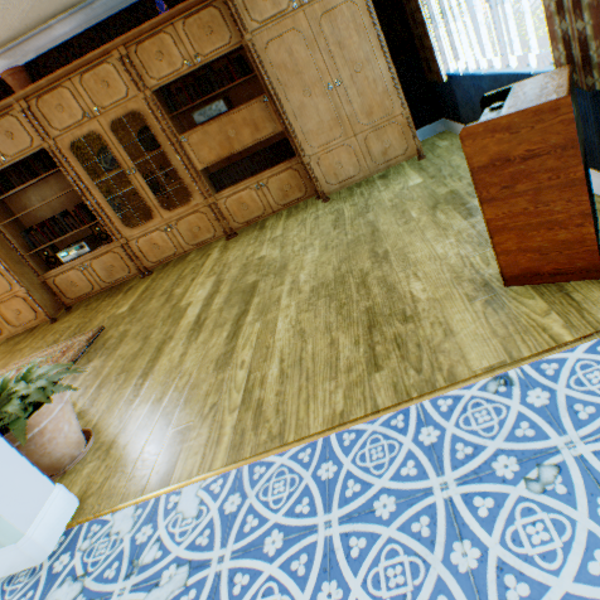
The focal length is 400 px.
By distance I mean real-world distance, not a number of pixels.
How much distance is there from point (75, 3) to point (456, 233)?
517cm

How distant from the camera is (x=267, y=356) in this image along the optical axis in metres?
2.67

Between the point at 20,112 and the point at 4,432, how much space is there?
4.15m

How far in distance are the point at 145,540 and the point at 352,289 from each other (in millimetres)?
1780

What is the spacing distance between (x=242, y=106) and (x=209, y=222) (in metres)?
1.58

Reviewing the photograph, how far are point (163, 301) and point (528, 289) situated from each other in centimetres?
375

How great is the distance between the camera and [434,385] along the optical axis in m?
1.80

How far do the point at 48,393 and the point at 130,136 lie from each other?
395 cm

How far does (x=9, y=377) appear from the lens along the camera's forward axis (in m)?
2.62

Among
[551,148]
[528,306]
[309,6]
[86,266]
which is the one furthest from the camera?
[86,266]

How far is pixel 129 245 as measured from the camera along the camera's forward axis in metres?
5.74

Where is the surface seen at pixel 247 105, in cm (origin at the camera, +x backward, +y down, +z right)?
(-474, -236, -62)

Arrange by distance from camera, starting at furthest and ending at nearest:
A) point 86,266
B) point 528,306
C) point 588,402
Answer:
point 86,266
point 528,306
point 588,402

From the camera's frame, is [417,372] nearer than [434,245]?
Yes

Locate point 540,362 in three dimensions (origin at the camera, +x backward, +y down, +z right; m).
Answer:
(-1.61, 0.26, 1.00)

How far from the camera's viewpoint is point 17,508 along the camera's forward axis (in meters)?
2.10

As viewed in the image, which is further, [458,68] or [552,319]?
[458,68]

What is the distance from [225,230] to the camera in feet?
18.2

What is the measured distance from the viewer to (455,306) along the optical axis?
2.15 meters

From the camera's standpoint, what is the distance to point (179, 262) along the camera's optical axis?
5777mm

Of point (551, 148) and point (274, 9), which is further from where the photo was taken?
point (274, 9)

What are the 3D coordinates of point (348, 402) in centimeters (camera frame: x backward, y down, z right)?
(-198, 48, 24)

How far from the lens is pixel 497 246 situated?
196 centimetres
